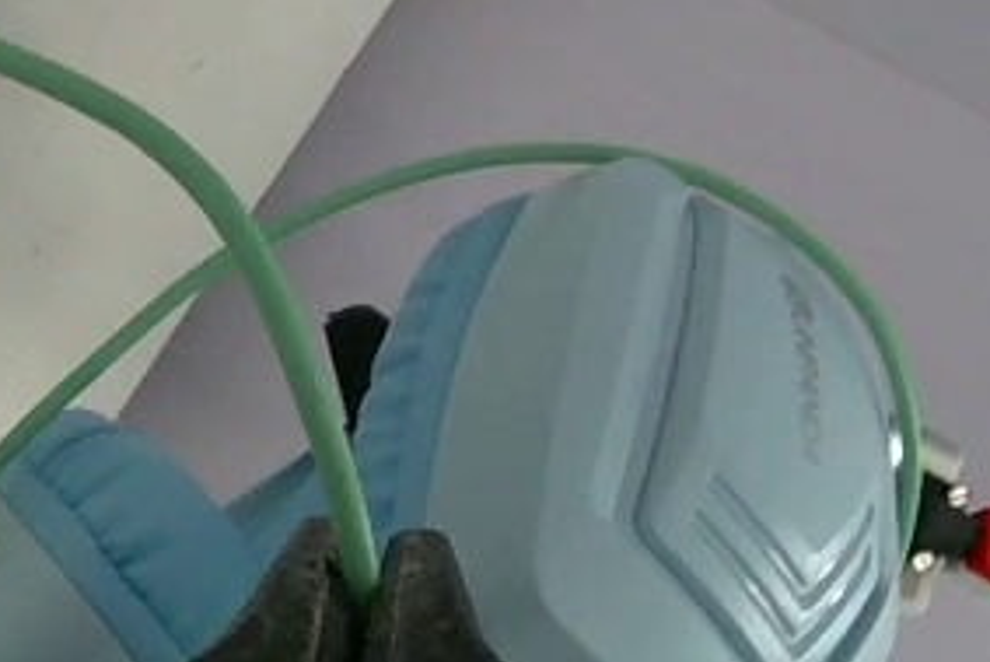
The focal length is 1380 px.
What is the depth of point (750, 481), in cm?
18.9
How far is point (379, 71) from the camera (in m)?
0.838
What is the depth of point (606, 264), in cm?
20.7
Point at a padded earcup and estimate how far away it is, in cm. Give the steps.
Location: (124, 520)
Edge pixels: (73, 580), (193, 484)
Span in the image = sqrt((193 - 73)**2 + (580 - 484)**2) = 154 px
True span ~ 2.2 cm
Depth = focal length * true span / span in the image = 1380 * 2.2 / 154 = 19.7 cm
